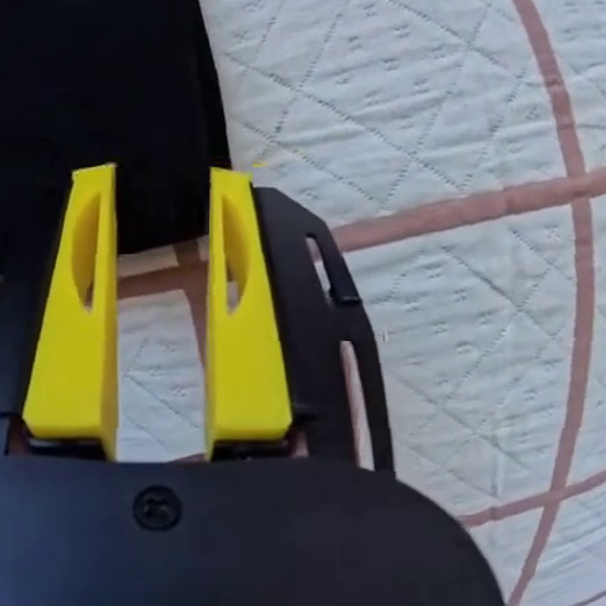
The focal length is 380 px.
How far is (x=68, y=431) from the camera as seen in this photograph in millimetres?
57

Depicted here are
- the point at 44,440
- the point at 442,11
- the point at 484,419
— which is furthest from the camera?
the point at 484,419

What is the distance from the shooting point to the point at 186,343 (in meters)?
0.184

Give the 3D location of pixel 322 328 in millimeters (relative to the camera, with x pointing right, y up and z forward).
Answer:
(4, -6, 85)

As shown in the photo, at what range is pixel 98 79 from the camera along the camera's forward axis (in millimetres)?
144

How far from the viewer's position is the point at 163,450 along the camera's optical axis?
0.202 m

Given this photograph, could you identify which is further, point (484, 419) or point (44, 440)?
point (484, 419)

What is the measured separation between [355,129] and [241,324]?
0.362ft

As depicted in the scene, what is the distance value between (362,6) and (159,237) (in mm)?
142

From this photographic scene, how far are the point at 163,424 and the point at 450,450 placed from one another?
152mm

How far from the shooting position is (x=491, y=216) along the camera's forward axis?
0.160 m

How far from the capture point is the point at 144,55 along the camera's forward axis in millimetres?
143

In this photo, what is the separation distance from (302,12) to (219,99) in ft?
0.183

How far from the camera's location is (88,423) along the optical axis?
5.9cm

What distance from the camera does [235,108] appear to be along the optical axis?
152 mm

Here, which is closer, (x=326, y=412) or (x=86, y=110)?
(x=326, y=412)

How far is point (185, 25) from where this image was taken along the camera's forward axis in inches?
5.54

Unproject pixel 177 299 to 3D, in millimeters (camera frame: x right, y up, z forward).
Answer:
(-60, 1, 178)

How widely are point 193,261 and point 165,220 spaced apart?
24 millimetres

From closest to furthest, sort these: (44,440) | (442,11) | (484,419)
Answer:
(44,440)
(442,11)
(484,419)

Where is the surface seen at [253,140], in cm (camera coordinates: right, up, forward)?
(-1.9, 7.0, 15.4)
